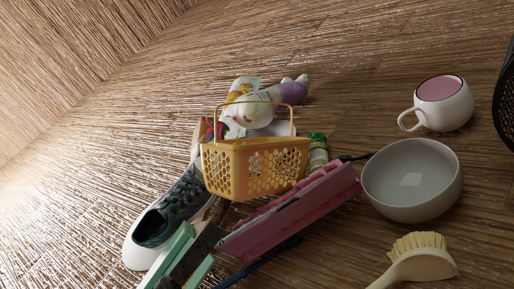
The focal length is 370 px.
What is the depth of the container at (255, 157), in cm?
67.1
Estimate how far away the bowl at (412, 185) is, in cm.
53.4
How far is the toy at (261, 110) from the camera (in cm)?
89.5
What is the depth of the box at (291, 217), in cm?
58.5
